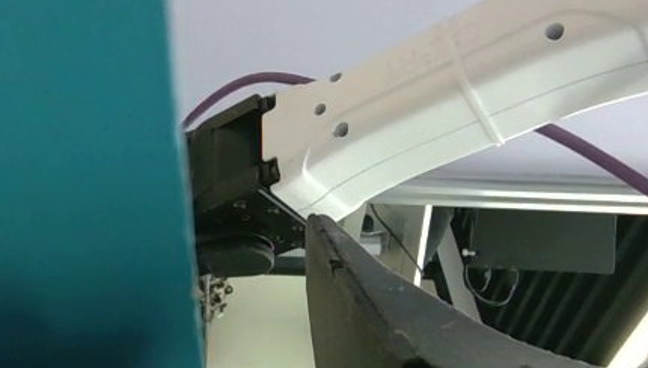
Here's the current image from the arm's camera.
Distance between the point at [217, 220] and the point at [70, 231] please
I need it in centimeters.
Estimated: 29.4 centimeters.
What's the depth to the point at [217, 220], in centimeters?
Maybe 34.3 centimeters.
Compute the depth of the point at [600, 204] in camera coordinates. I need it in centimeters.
Estimated at 84.1 centimeters.
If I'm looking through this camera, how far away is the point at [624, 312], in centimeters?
Depth: 279.9 centimeters.
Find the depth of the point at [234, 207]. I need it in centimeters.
Estimated at 33.5 centimeters.
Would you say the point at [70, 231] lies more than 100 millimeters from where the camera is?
No.
